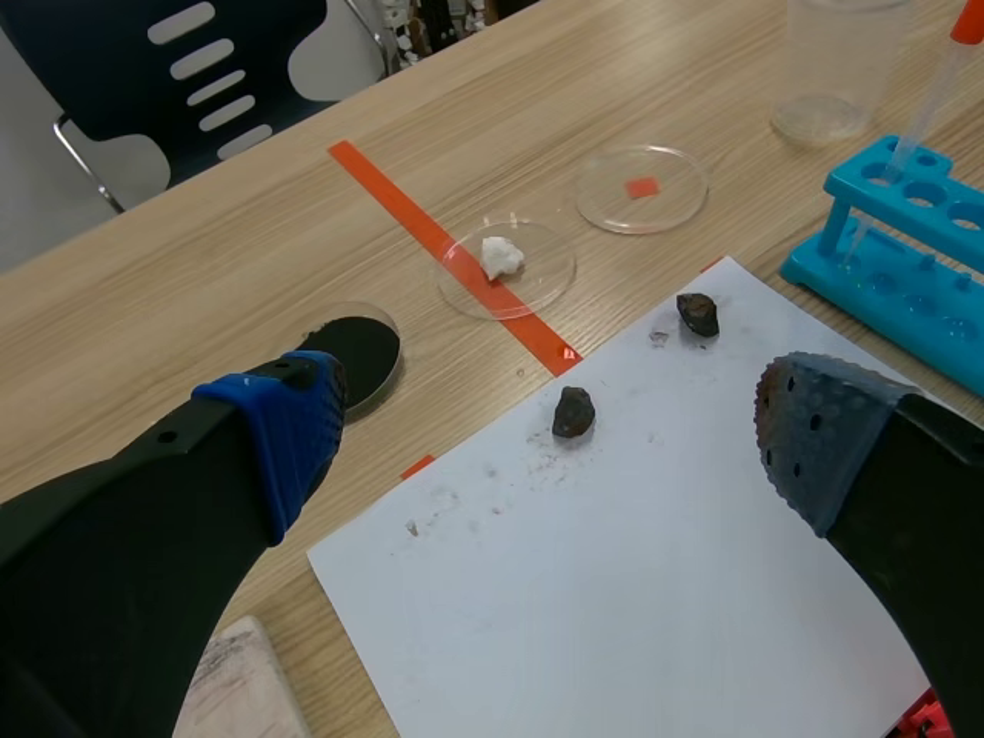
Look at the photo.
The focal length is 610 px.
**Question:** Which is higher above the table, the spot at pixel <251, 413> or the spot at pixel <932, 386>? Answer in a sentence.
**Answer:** It's the spot at pixel <251, 413>.

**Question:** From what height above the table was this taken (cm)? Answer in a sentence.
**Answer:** The camera is at 27.8 cm.

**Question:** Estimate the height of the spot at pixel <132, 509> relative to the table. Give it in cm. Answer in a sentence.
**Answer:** Its height is 22.0 cm.

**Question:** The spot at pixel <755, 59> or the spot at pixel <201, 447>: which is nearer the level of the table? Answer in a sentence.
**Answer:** The spot at pixel <755, 59> is lower.

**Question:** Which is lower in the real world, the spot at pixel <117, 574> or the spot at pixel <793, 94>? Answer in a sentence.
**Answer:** It's the spot at pixel <793, 94>.

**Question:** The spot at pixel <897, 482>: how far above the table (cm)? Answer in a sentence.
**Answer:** Its height is 19.4 cm.

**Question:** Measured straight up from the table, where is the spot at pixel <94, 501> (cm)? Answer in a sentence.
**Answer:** Its height is 22.5 cm.

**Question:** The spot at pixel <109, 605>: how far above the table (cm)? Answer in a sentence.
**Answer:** Its height is 21.6 cm.

